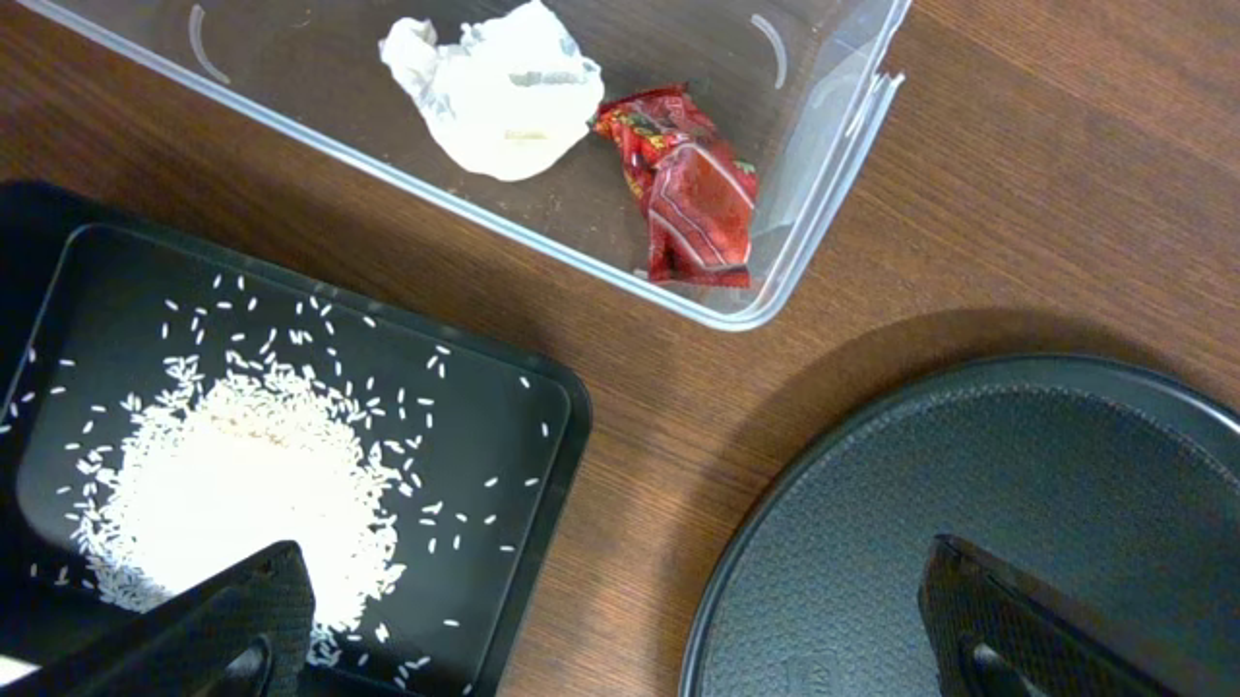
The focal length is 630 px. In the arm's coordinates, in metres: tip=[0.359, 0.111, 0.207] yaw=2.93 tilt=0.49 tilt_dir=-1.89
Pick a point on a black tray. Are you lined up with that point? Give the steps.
Black tray: at (113, 264)
Where the gripper would land: (593, 433)
Offset right in the picture ≈ -0.226 m
Offset up in the picture ≈ 0.078 m
Picture right, in the arm's axes = (cos(yaw), sin(yaw)) = (cos(2.93), sin(2.93)) = (-0.978, 0.210)
Picture up, in the arm's axes = (-sin(yaw), cos(yaw)) = (-0.210, -0.978)
Move = offset right * picture right + offset up * picture up = -0.226 * (-0.978, 0.210) + 0.078 * (-0.210, -0.978) = (0.205, -0.124) m
Goal = tip + move = (0.359, 0.111) + (0.205, -0.124) = (0.564, -0.013) m
Distance to move = sqrt(0.205^2 + (-0.124)^2) = 0.240 m
Lined up (within 0.02 m)? 0.240 >= 0.02, so no
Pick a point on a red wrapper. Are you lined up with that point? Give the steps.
Red wrapper: at (690, 182)
Where the gripper would land: (593, 433)
Offset right in the picture ≈ 0.037 m
Offset up in the picture ≈ 0.109 m
Picture right, in the arm's axes = (cos(yaw), sin(yaw)) = (cos(2.93), sin(2.93)) = (-0.978, 0.210)
Picture up, in the arm's axes = (-sin(yaw), cos(yaw)) = (-0.210, -0.978)
Move = offset right * picture right + offset up * picture up = 0.037 * (-0.978, 0.210) + 0.109 * (-0.210, -0.978) = (-0.059, -0.099) m
Goal = tip + move = (0.359, 0.111) + (-0.059, -0.099) = (0.300, 0.012) m
Distance to move = sqrt((-0.059)^2 + (-0.099)^2) = 0.115 m
Lined up (within 0.02 m)? 0.115 >= 0.02, so no
